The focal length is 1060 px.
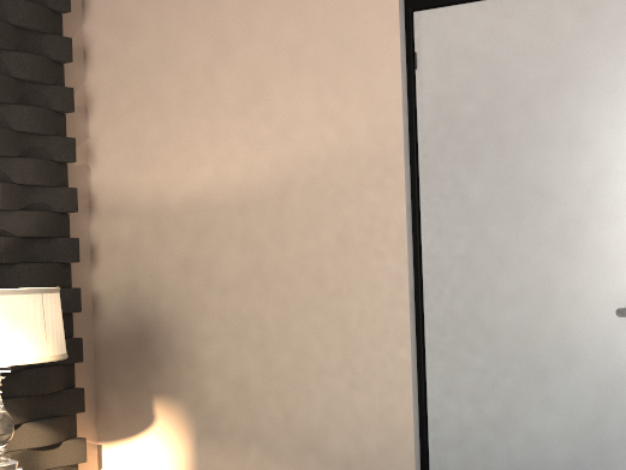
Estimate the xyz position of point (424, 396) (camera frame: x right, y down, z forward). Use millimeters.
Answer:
(393, 567, 3688)

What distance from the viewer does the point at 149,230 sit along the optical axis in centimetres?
430

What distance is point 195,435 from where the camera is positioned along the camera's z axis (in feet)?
13.7

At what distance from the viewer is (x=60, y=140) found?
13.9 feet

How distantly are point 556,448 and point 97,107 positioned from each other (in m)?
2.33

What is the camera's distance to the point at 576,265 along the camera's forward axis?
3.41 metres

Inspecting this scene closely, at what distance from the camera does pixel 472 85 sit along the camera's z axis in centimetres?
362

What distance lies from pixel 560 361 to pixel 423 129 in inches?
36.9

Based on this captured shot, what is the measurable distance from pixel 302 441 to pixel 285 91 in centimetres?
130

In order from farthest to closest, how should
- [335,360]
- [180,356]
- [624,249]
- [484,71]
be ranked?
[180,356] > [335,360] > [484,71] > [624,249]

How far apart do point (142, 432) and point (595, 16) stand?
238 centimetres

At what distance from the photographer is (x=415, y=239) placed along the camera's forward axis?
3.71m

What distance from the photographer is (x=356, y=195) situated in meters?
3.80

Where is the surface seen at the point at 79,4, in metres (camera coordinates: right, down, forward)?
(-0.96, -0.96, 4.49)

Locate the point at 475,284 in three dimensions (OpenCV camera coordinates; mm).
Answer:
(558, 169, 3603)

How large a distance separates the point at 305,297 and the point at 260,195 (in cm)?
43

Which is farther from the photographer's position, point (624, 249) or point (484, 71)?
point (484, 71)

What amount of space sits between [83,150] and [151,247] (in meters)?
0.53

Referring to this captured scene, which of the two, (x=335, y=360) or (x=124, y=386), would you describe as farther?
(x=124, y=386)

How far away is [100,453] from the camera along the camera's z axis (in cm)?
443

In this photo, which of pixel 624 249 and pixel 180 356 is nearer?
pixel 624 249

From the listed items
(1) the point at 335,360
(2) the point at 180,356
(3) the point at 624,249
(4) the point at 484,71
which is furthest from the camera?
(2) the point at 180,356

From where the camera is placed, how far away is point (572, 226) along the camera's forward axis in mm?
3425
